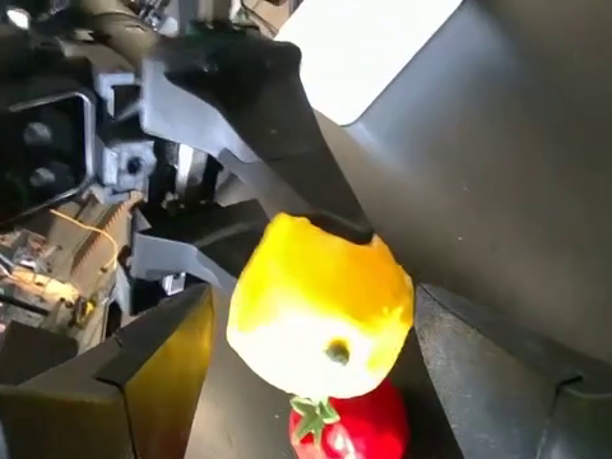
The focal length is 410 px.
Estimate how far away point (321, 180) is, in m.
0.117
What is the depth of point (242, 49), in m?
0.134
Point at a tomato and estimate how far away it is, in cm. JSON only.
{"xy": [343, 427], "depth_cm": 21.2}
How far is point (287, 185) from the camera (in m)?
0.113
